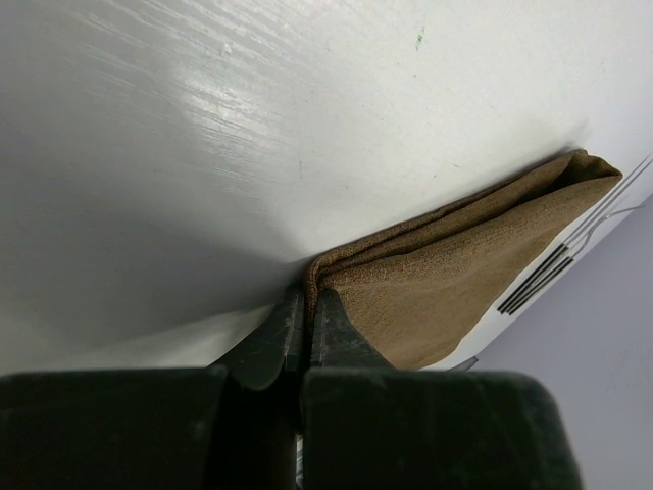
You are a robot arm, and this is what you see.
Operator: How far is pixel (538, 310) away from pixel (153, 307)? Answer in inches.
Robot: approx. 31.4 inches
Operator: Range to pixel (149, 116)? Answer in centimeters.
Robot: approx. 7.1 centimeters
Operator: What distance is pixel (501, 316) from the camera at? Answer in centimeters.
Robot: approx. 58.5 centimeters
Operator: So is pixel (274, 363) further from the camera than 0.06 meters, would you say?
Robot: yes
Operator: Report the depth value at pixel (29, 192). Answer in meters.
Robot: approx. 0.067 meters
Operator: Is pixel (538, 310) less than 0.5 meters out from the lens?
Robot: no
